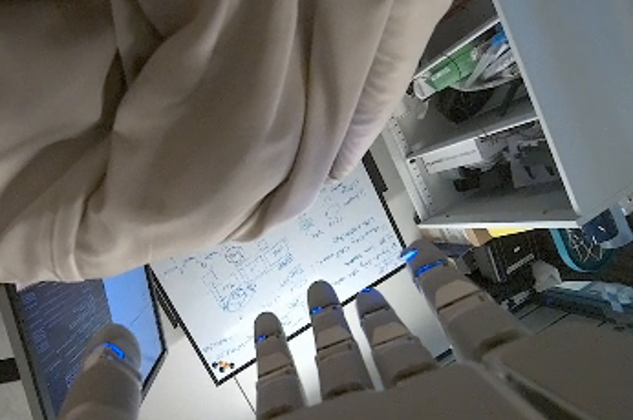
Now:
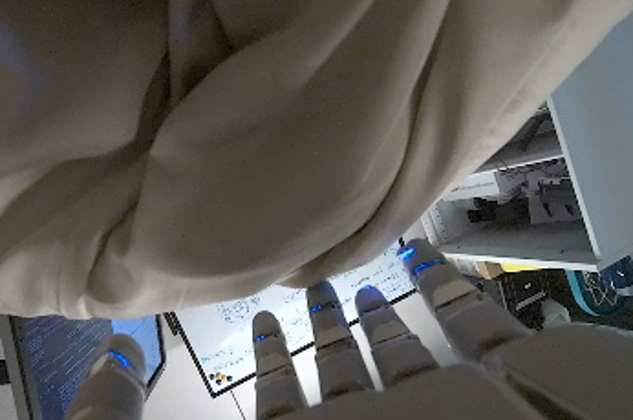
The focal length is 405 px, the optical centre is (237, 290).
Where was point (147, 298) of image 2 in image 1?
[123, 249]
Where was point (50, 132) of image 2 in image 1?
[35, 117]
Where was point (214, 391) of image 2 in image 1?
[218, 379]
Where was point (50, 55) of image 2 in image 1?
[30, 59]
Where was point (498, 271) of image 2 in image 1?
[486, 236]
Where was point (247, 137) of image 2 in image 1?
[182, 107]
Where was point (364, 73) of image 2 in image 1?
[251, 52]
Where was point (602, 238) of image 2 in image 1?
[580, 194]
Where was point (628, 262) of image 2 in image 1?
[608, 215]
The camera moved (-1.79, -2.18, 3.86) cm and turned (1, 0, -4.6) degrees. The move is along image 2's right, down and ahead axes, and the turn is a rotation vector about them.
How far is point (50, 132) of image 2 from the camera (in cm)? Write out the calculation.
Same point in image 1: (35, 117)
Lens distortion: small, but non-square pixels can throw off triangulation
Estimated depth ≈ 11.6 cm
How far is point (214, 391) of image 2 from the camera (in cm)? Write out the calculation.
Same point in image 1: (218, 379)
Lens distortion: small, but non-square pixels can throw off triangulation
Estimated depth ≈ 211.0 cm
